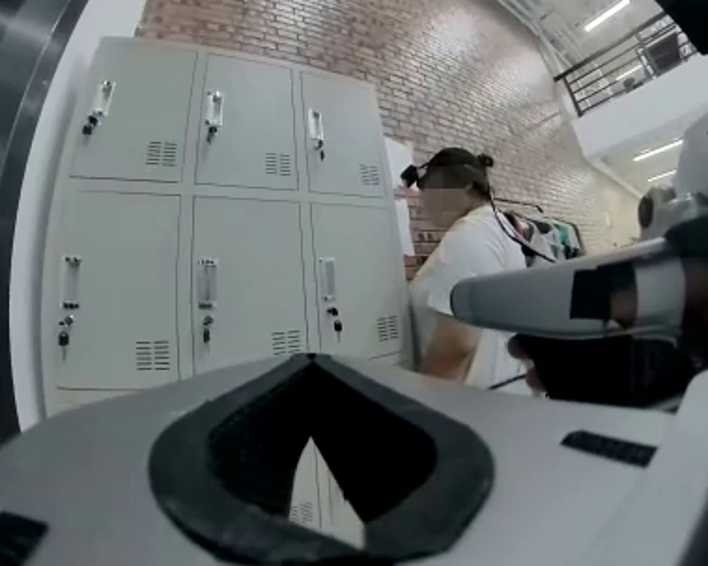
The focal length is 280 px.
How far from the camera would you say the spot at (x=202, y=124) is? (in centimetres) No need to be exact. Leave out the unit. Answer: 54
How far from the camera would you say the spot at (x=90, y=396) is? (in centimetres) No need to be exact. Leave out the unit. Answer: 41
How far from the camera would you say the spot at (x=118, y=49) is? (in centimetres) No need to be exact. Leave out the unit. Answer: 41
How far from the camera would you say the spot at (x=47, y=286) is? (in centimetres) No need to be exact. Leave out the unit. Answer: 37
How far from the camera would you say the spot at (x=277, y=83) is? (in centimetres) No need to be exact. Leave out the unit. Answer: 66
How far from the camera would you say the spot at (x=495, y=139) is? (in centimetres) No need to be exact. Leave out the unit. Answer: 213
